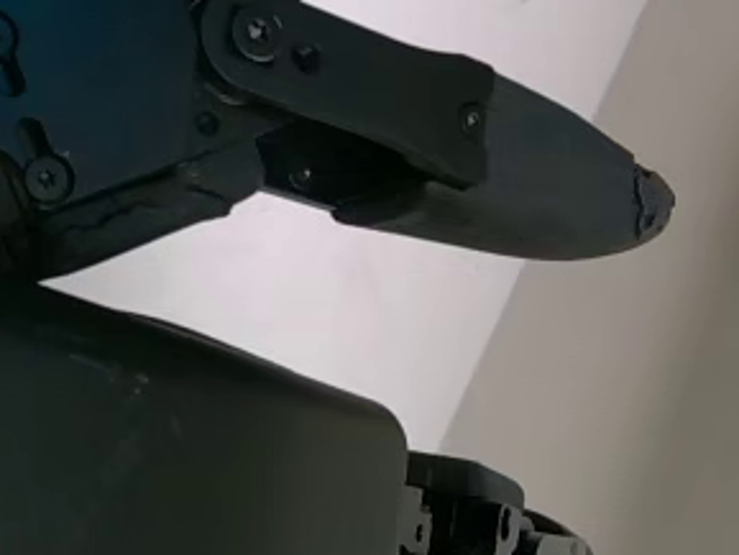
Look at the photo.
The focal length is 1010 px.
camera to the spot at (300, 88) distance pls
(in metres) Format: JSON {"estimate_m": 0.090}
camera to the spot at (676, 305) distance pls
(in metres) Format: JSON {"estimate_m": 0.825}
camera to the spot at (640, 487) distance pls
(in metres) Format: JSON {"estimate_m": 0.765}
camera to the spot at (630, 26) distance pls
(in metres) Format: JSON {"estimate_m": 0.843}
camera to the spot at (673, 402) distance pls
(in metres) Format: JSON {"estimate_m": 0.789}
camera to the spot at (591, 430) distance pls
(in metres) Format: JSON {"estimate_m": 0.791}
